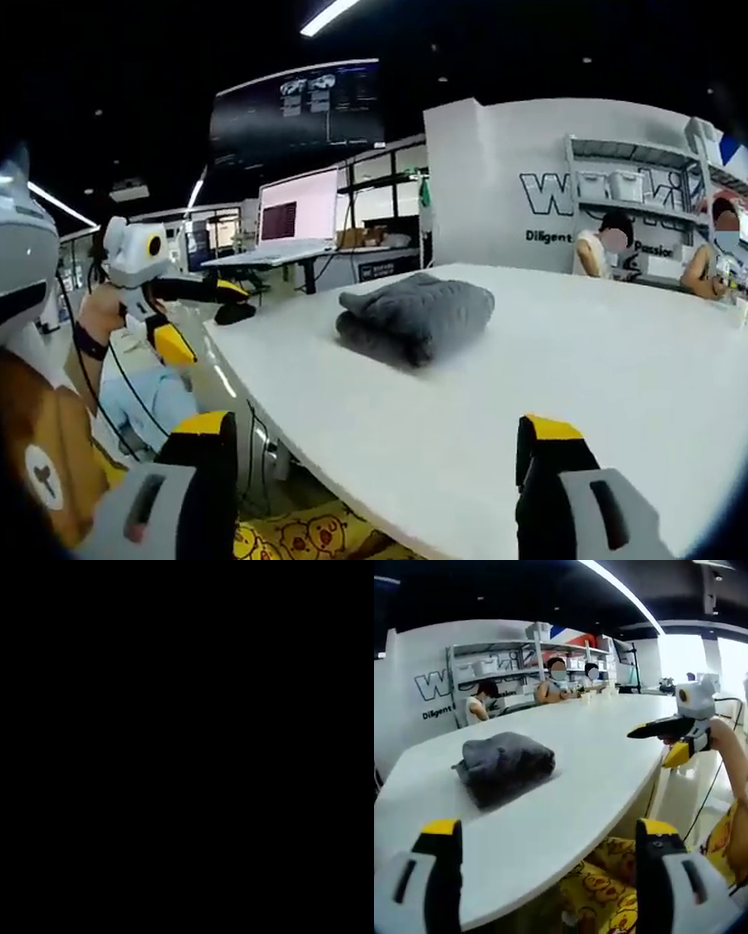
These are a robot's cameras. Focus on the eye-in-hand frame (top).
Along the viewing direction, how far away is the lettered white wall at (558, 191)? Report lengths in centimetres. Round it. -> That's 225 centimetres.
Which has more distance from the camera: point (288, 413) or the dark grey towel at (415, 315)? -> Farther: the dark grey towel at (415, 315)
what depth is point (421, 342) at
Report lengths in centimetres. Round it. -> Close to 28 centimetres.
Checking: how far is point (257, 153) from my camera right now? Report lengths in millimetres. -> That's 698 millimetres.
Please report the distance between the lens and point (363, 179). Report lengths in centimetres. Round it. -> Close to 475 centimetres.
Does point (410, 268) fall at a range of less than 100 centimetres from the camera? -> no
